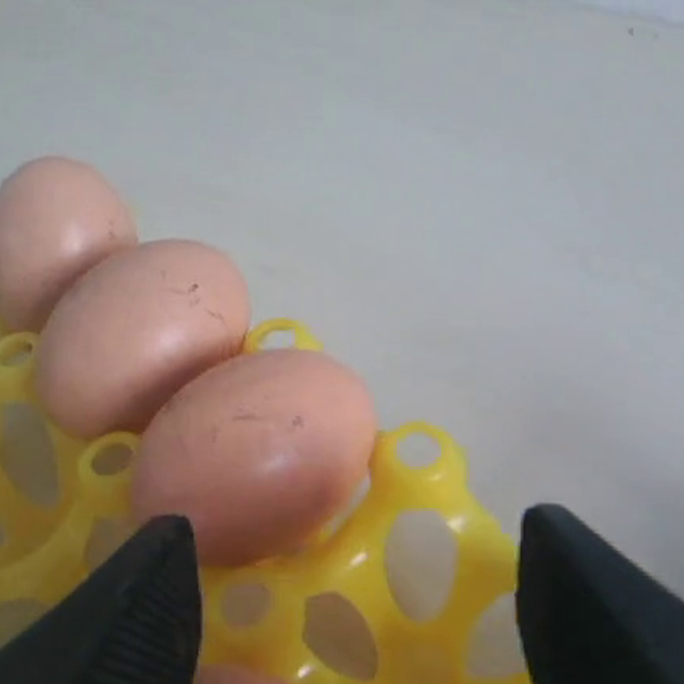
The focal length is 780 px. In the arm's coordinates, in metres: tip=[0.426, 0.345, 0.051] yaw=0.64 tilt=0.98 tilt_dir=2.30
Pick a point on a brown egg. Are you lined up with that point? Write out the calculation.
Brown egg: pixel (161, 310)
Spot straight below the gripper: (375, 646)
Gap right in the image ≈ -0.045 m
Gap up in the image ≈ 0.066 m
Image right, in the arm's axes = (cos(yaw), sin(yaw)) = (cos(0.64), sin(0.64)) = (0.802, 0.597)
Image up, in the arm's axes = (-sin(yaw), cos(yaw)) = (-0.597, 0.802)
Move = gap right × image right + gap up × image up = -0.045 × (0.802, 0.597) + 0.066 × (-0.597, 0.802) = (-0.075, 0.026) m
Target = tip + move = (0.426, 0.345) + (-0.075, 0.026) = (0.351, 0.371) m
Length of the move = √((-0.075)² + 0.026²) = 0.079 m
Lined up (within 0.02 m)? 0.079 ≥ 0.02, so no
